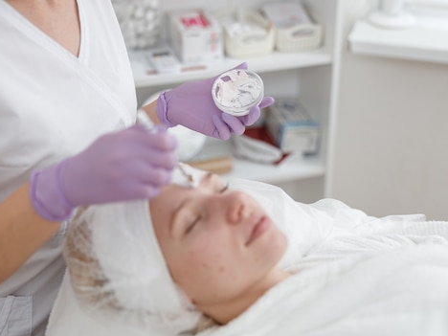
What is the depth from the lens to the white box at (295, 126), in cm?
241.6
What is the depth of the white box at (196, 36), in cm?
216.4
